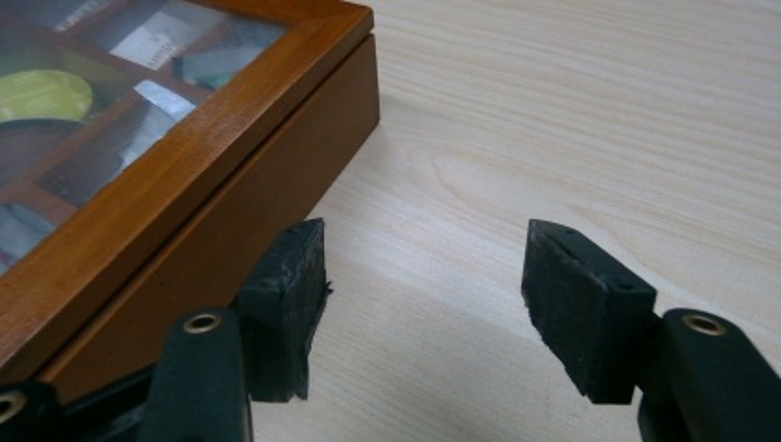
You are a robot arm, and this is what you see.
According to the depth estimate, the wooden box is 4.6 inches from the camera.
